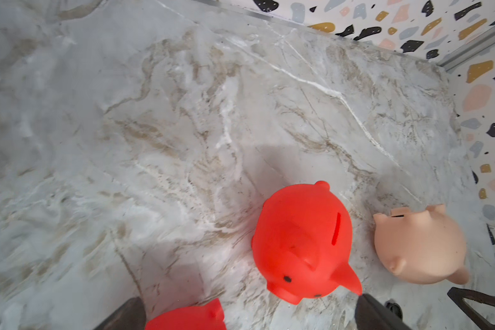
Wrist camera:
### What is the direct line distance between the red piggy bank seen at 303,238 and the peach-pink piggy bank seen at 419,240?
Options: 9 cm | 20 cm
20 cm

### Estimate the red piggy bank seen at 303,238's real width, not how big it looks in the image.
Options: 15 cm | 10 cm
10 cm

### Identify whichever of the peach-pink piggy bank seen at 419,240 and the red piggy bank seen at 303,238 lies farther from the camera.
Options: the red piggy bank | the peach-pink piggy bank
the peach-pink piggy bank

